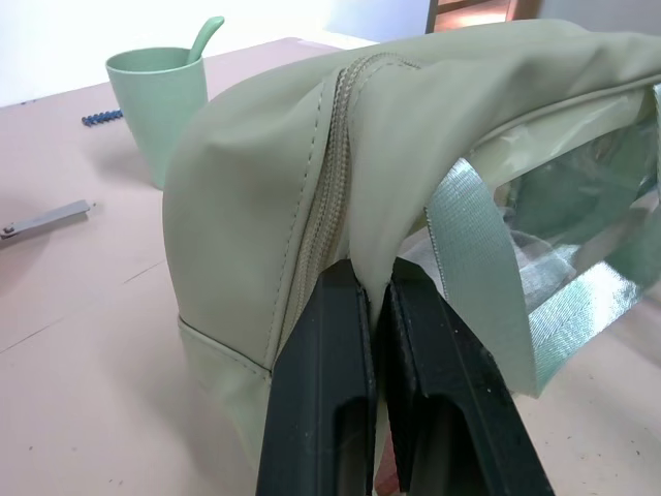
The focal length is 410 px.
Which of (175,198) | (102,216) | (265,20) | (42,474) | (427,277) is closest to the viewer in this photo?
(427,277)

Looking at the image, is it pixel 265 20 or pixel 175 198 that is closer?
pixel 175 198

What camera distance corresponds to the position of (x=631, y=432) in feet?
0.66

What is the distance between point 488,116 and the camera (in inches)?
3.74

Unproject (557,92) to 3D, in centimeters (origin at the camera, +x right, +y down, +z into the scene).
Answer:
(6.7, -4.7, 11.9)

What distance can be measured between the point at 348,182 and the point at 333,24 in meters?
0.89

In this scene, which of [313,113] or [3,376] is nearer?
[313,113]

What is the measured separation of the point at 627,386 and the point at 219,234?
0.764 ft

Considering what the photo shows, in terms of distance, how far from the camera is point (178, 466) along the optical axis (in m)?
0.18

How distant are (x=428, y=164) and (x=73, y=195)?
1.176ft

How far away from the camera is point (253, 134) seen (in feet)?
0.35

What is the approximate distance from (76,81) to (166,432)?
0.55 metres

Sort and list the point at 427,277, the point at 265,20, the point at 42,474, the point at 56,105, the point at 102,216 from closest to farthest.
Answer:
1. the point at 427,277
2. the point at 42,474
3. the point at 102,216
4. the point at 56,105
5. the point at 265,20

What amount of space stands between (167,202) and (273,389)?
8.7cm

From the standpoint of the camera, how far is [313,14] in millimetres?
813

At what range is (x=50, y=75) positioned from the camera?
0.52m

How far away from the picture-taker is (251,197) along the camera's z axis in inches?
4.40

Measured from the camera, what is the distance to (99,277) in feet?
0.89

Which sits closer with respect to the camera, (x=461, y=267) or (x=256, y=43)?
(x=461, y=267)

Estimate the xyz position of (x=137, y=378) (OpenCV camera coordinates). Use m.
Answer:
(-0.102, 0.068, 0.212)

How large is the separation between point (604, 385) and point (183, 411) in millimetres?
223

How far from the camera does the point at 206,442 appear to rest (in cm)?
18.8

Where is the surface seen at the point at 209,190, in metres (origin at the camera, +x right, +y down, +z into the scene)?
(-0.036, -0.017, 0.119)
